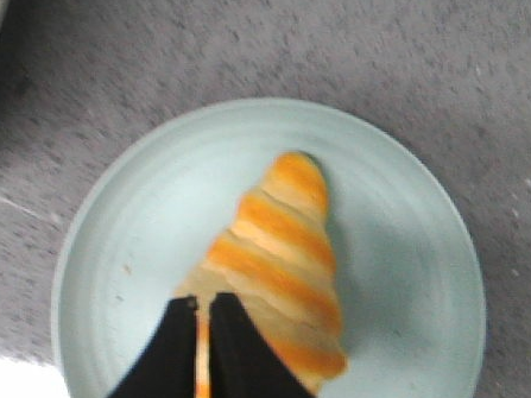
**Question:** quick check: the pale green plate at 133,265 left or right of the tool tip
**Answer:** Left.

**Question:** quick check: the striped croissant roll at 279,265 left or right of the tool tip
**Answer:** Right.

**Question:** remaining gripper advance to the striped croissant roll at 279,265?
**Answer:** Approx. 13.2 centimetres.

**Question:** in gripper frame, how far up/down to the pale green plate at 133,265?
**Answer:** Down by 7.2 centimetres.

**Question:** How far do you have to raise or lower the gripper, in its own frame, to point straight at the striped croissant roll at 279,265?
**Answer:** Down by 5.5 centimetres.

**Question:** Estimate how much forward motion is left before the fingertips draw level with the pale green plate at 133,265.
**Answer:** Approx. 16.3 centimetres.

